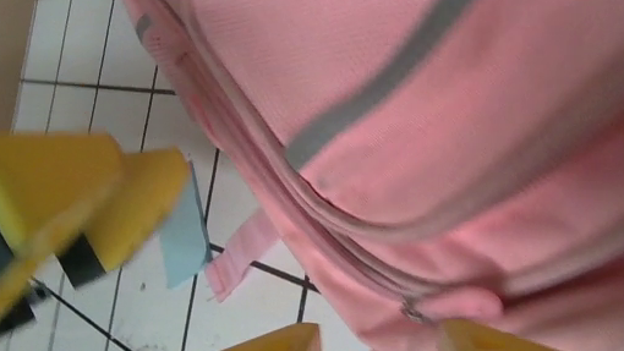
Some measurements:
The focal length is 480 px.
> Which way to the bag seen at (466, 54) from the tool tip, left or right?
From what I can see, right.
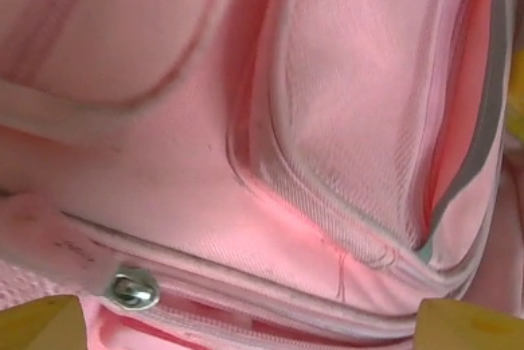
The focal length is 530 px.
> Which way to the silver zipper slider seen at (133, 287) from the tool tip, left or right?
From what I can see, left.
